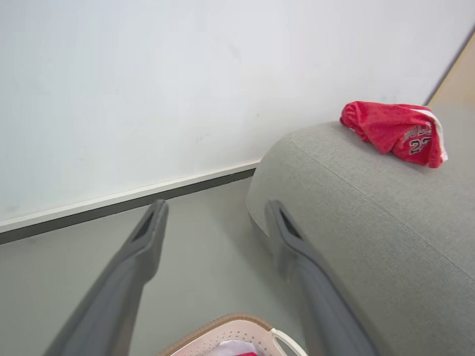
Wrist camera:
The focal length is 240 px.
Operator: What's the minimum gripper opening that fits around the crumpled red garment? Tell me briefly.
Robot: The crumpled red garment: about 9 cm.
Operator: Whats the length of the crumpled red garment
Tell me briefly.
Robot: I'd put the crumpled red garment at 19 cm.
Operator: Camera distance of the grey seat? Tell me briefly.
Robot: Close to 37 cm.
